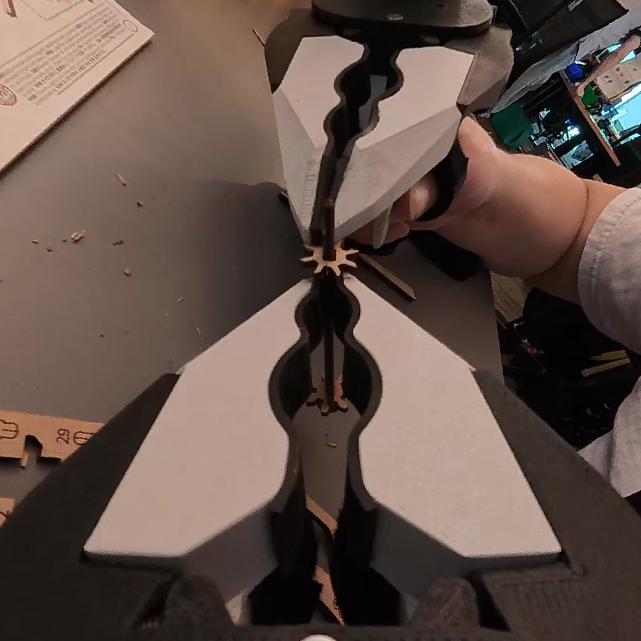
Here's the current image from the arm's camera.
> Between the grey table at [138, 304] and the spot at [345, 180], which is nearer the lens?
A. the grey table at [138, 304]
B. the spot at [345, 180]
B
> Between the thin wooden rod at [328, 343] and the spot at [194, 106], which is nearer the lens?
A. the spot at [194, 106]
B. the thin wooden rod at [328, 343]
B
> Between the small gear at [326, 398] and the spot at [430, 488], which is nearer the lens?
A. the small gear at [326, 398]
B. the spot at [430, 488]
B
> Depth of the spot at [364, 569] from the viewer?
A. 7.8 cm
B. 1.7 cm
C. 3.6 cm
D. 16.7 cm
D
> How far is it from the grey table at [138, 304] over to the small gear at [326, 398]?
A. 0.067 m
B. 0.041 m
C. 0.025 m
A
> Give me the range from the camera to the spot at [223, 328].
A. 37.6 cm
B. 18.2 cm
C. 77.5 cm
B
